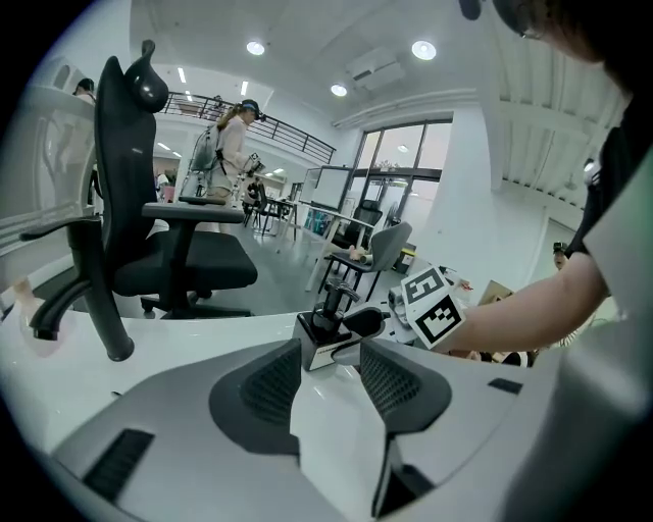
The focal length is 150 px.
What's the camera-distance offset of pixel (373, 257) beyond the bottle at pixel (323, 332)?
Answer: 32.0 inches
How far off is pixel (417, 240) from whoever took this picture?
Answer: 134.5 inches
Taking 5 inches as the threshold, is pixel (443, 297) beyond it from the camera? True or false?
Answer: true
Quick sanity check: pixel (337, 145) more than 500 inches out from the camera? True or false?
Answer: false
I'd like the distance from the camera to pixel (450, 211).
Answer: 104.3 inches
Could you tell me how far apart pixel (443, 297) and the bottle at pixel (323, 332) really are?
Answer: 6.3 inches
